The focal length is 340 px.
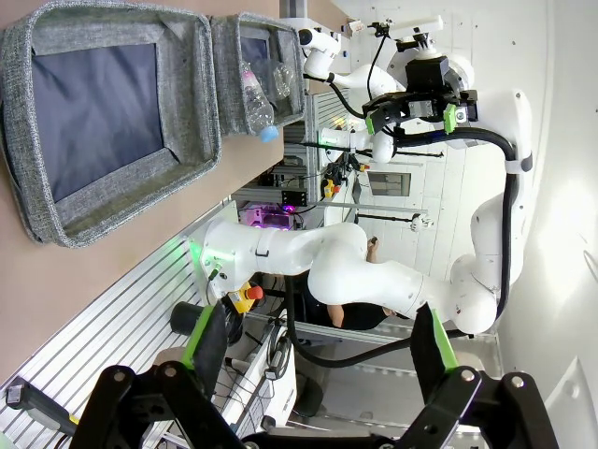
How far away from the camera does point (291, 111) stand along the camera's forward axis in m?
0.773

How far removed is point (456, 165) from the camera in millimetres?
3131

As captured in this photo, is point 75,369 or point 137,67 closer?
point 137,67

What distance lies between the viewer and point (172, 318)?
740 mm

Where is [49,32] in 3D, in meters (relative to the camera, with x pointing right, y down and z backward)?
(-0.254, -0.199, -0.229)

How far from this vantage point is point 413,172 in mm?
3305

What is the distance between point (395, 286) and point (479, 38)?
3021 mm

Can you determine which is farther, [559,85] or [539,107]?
[539,107]

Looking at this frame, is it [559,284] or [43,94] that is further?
[559,284]

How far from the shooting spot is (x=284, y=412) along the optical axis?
1317mm

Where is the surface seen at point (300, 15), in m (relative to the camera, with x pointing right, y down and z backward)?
(-0.009, -1.047, -1.430)

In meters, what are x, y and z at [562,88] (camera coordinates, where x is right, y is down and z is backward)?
(2.362, -1.288, -2.237)

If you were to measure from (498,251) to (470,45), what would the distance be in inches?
115.34

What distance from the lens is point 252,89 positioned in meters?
0.544

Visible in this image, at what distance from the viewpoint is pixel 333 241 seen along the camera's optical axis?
2.503 ft

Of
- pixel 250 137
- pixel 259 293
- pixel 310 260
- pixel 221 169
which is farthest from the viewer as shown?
pixel 259 293

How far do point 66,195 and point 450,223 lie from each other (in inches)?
142.33

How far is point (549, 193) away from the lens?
258.7cm

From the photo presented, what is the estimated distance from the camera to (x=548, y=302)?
2352 mm

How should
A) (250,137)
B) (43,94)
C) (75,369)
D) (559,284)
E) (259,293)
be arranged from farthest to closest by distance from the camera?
(559,284), (259,293), (250,137), (75,369), (43,94)

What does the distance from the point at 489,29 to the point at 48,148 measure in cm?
346.9

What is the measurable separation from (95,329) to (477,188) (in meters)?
3.478

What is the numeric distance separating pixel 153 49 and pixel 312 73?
37.95 inches
